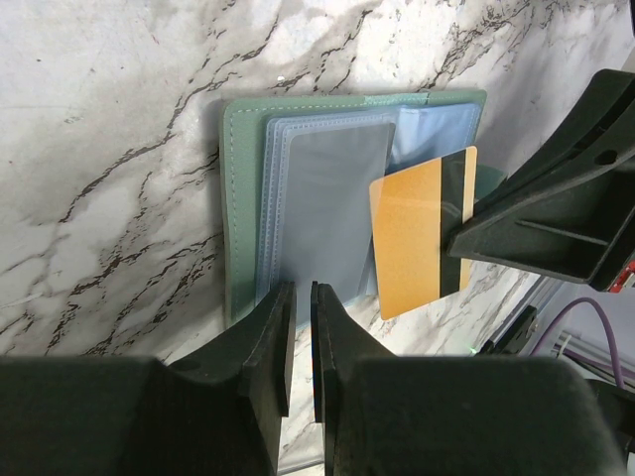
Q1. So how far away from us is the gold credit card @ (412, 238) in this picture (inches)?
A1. 7.3

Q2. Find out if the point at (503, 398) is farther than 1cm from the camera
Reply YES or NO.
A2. YES

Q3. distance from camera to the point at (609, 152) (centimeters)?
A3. 17.7

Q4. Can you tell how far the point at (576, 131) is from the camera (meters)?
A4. 0.195

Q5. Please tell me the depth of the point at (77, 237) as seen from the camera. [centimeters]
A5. 10.5

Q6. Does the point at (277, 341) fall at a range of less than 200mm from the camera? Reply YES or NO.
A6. YES

